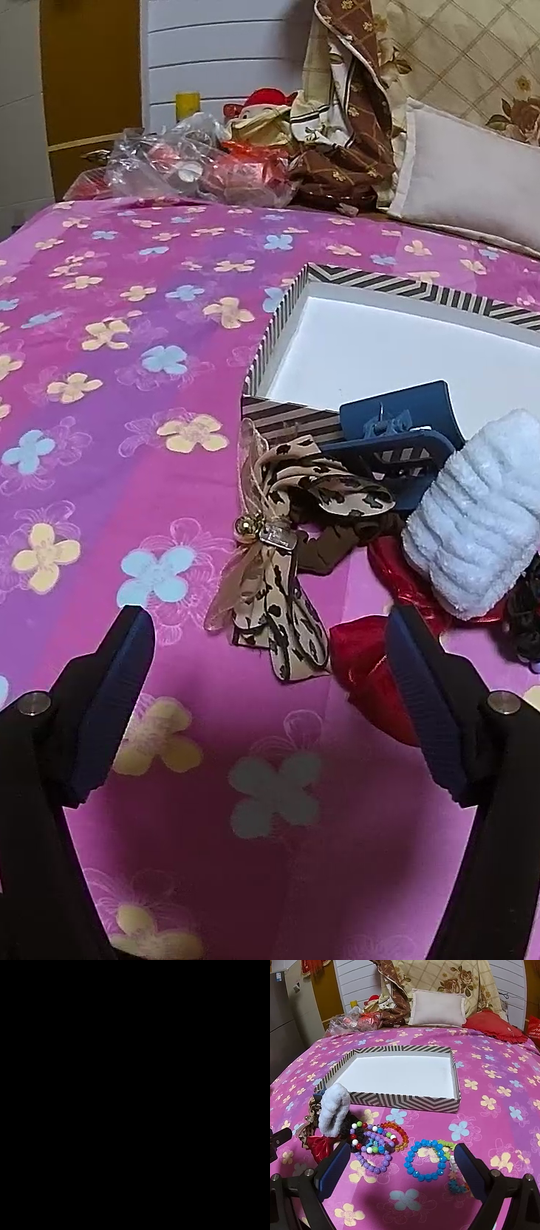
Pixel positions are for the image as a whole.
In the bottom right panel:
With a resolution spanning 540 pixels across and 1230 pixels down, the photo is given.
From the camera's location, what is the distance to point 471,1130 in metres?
0.21

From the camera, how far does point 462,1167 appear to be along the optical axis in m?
0.09

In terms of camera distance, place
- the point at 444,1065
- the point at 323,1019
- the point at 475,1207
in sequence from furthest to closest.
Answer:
1. the point at 323,1019
2. the point at 444,1065
3. the point at 475,1207

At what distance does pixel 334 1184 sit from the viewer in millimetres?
69

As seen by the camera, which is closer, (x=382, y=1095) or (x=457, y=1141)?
(x=457, y=1141)

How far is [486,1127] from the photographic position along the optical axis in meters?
0.21

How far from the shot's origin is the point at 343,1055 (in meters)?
0.52

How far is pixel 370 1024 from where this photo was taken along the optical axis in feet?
2.86

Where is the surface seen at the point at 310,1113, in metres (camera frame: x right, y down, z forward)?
(-0.208, 0.038, 0.246)

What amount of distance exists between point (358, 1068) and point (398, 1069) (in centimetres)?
13.4

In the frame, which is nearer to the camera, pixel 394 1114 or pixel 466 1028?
pixel 394 1114

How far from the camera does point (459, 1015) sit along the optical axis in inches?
31.28

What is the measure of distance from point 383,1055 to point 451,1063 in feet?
0.74

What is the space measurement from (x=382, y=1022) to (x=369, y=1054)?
0.62 metres

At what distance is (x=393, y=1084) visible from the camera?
0.33 meters

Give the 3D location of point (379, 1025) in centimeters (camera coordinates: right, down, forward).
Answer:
(-18.1, -52.8, 91.6)

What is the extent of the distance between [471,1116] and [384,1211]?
0.21 meters
